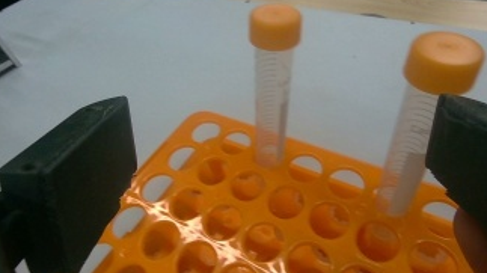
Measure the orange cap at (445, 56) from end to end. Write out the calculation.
Actual size: about 2.0 cm
Edges: (434, 92), (453, 34)
Size in pixels = sqrt((453 - 434)^2 + (92 - 34)^2) = 61 px
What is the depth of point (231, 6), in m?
0.42
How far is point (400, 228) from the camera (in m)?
0.14
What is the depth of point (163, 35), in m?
0.40
